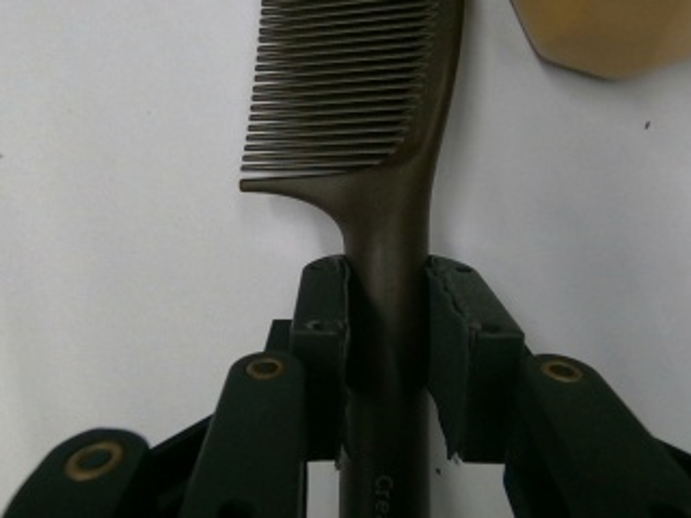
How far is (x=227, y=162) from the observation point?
12.6 cm

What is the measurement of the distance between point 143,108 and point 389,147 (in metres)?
0.078

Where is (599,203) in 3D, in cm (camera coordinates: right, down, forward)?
(6.5, -1.4, 12.1)

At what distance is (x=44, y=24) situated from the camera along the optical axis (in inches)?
5.26

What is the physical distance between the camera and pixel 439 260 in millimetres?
92

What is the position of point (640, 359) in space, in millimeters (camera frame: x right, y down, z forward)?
(72, 25, 116)

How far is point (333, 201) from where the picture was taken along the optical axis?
0.297 feet

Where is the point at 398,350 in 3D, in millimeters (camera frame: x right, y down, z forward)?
(10, 17, 86)

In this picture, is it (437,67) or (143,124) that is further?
(143,124)

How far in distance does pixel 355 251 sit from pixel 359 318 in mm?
13

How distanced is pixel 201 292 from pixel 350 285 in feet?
0.165

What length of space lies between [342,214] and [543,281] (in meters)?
0.060

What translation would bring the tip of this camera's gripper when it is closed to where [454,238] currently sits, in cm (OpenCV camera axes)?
(2.1, -1.2, 0.9)

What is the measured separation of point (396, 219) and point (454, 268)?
0.014 meters

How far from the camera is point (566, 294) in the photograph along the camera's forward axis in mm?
119

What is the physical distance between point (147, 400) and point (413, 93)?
97 mm

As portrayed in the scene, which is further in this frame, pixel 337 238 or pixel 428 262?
pixel 337 238

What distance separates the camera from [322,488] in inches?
3.86

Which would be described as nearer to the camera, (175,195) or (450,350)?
(450,350)

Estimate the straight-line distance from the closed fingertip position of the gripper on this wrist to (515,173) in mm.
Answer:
48

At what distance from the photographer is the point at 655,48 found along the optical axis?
10.6 centimetres

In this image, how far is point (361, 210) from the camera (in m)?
0.089

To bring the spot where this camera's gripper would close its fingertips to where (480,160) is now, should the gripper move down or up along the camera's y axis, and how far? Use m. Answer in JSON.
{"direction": "up", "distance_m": 0.032}

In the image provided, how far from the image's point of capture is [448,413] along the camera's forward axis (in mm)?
79

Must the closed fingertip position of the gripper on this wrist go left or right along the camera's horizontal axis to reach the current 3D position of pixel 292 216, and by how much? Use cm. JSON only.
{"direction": "left", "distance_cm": 2.1}
